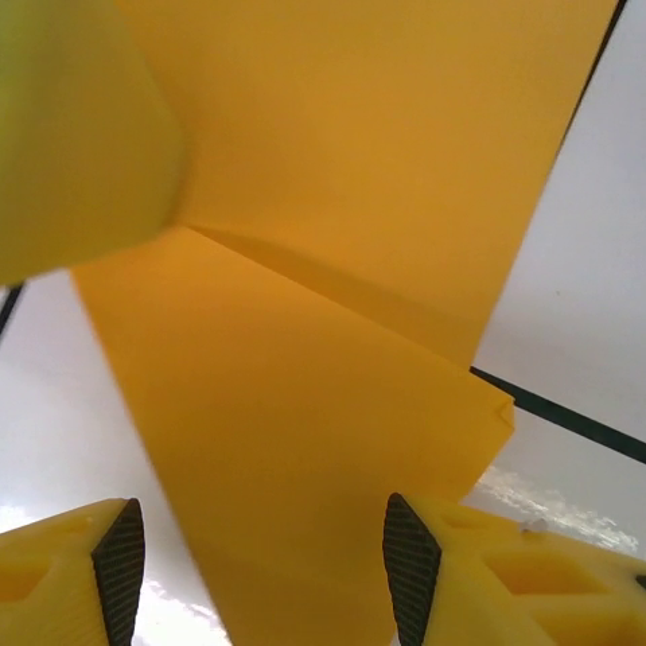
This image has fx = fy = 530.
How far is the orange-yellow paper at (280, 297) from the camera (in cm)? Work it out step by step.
Actual size ≈ 9.0 cm
Endpoints: (89, 265), (479, 332)
Size in pixels = sqrt((479 - 89)^2 + (332 - 265)^2) = 396 px
Distance from the camera = focal length * actual size / size in pixels = 530 * 9.0 / 396 = 12.0 cm
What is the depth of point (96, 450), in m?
0.123
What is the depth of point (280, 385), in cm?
11.8
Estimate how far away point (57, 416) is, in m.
0.126
